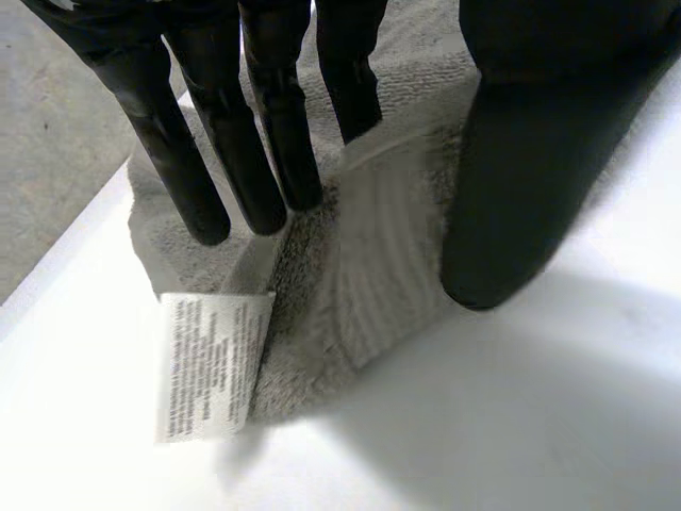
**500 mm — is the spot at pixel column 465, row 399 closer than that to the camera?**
yes

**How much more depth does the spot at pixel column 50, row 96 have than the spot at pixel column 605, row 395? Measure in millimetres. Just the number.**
347

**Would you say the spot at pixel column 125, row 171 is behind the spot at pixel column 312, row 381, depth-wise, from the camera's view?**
yes

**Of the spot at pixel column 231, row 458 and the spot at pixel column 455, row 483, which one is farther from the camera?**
spot at pixel column 231, row 458

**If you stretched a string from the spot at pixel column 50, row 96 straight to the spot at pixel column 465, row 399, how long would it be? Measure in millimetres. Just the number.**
636

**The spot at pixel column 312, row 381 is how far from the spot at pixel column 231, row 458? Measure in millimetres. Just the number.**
71

